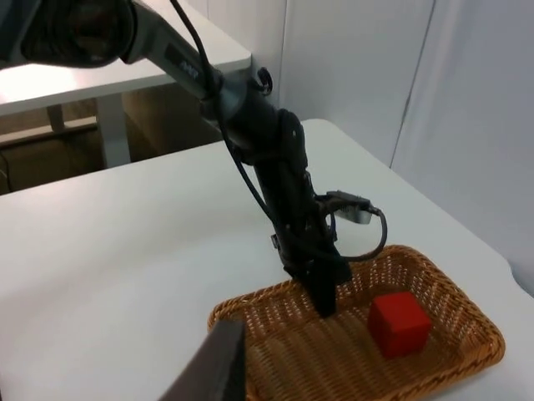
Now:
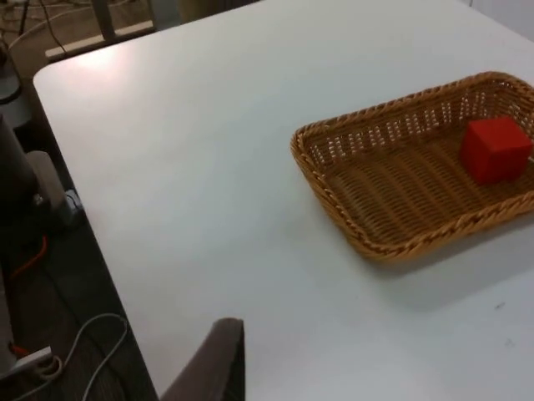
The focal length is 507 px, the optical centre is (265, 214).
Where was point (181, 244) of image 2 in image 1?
out of view
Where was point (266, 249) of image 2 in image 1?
out of view
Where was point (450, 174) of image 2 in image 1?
[361, 346]
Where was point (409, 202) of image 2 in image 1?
[322, 379]
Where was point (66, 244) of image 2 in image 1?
out of view
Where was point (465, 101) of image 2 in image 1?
[374, 271]
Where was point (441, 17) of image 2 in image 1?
[356, 172]
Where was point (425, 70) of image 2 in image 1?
[340, 228]
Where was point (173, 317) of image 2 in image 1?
out of view
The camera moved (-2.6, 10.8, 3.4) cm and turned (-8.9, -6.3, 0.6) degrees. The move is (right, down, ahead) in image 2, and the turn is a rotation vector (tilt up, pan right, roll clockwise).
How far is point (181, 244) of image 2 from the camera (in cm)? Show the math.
Same point in image 1: out of view, so can't triangulate
Estimated depth ≈ 54.7 cm
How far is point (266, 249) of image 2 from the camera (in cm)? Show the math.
Same point in image 1: out of view, so can't triangulate
Estimated depth ≈ 53.9 cm
